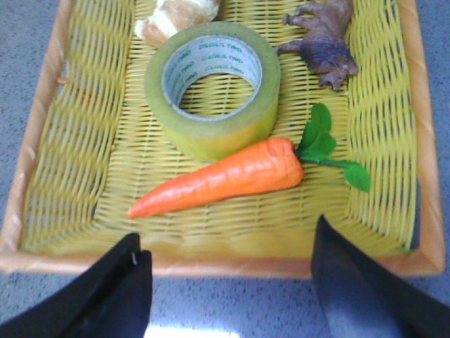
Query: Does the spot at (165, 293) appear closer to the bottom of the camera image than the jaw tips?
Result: yes
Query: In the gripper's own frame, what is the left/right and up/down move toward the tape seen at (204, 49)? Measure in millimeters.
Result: 21 millimeters to the left, 55 millimeters up
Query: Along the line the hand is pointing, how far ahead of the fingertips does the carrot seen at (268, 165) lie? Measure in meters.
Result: 0.145 meters
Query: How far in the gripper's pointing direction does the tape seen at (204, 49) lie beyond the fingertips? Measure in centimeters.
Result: 22.1 centimeters
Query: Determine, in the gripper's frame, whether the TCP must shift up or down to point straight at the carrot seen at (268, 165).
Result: down
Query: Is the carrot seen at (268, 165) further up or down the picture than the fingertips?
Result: up
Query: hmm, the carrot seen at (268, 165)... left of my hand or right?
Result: right
